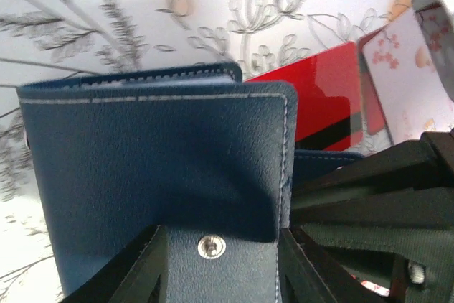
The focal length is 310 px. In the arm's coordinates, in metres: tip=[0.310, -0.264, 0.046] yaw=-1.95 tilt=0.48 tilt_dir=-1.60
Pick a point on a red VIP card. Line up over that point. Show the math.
Red VIP card: pixel (322, 76)
Going straight down, the gripper lands at: (225, 242)
Offset right in the picture: about 0.068 m
Offset up in the picture: about 0.043 m
Picture right, in the arm's axes = (cos(yaw), sin(yaw)) = (cos(-1.95), sin(-1.95)) = (-0.370, -0.929)
Picture up, in the arm's axes = (-sin(yaw), cos(yaw)) = (0.929, -0.370)
Move = offset right * picture right + offset up * picture up = 0.068 * (-0.370, -0.929) + 0.043 * (0.929, -0.370) = (0.015, -0.079) m
Goal = tip + move = (0.310, -0.264) + (0.015, -0.079) = (0.325, -0.343) m
Distance to move = sqrt(0.015^2 + (-0.079)^2) = 0.080 m
Lined up already (within 0.02 m)? 0.080 >= 0.02, so no
